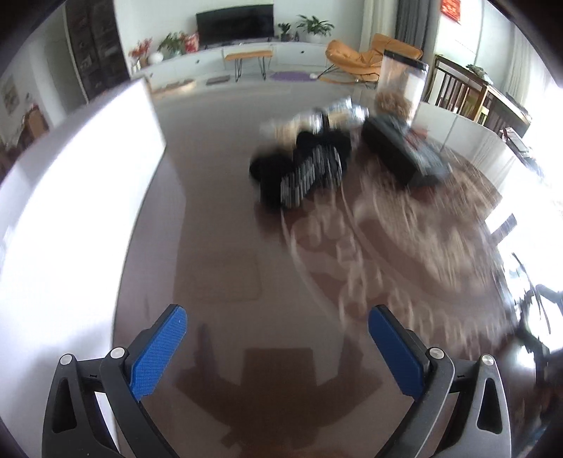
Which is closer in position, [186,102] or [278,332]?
[278,332]

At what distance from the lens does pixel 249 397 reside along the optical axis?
10.5cm

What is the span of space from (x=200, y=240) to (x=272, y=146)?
0.137 meters

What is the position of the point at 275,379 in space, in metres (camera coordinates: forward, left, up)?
(0.111, 0.000, -0.081)

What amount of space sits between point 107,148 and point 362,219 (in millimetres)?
208

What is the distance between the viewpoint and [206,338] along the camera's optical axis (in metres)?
0.124

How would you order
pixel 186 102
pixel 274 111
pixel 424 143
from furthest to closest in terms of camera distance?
1. pixel 186 102
2. pixel 274 111
3. pixel 424 143

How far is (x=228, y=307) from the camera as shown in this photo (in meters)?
0.136

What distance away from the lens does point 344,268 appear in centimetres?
14.9

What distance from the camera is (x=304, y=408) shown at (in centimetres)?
10.1

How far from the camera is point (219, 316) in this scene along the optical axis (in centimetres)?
13.3

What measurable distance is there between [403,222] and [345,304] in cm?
9.8

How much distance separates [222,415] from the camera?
0.322ft

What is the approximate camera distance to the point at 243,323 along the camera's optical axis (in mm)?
130

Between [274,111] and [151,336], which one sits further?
[274,111]

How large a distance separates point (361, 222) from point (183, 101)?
15.67 inches

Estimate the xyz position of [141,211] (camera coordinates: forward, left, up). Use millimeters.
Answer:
(181, 132, 32)
